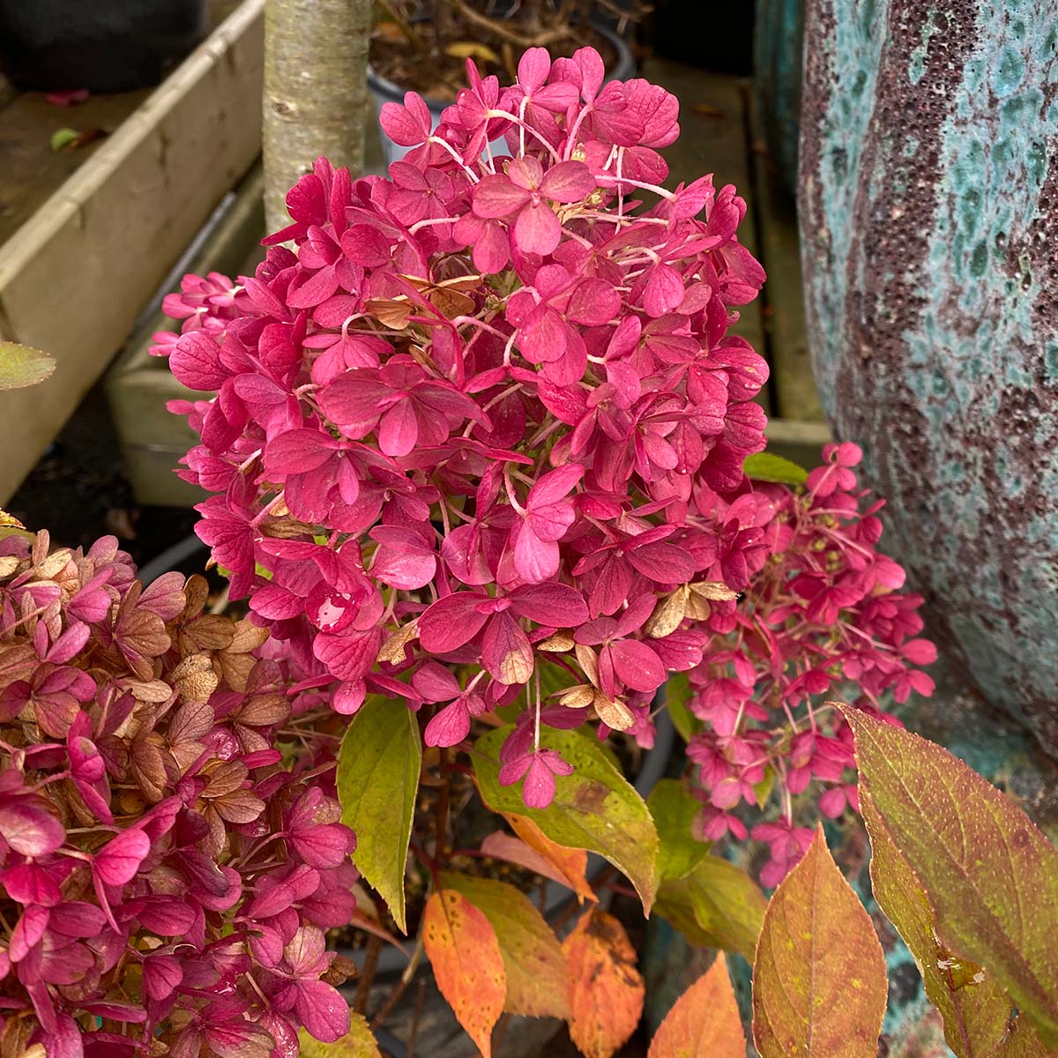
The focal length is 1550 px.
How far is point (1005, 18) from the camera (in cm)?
54.8
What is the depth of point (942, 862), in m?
0.458
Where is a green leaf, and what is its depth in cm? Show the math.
Pixel: (380, 793)
Edge pixels: (377, 696), (401, 931)
Size in the image = √((401 − 377)² + (931 − 696)²) = 236 px
Actual size ≈ 8.0 cm
Depth = focal length × actual size / size in the image = 1550 × 8.0 / 236 = 52.5 cm
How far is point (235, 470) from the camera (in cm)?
49.4
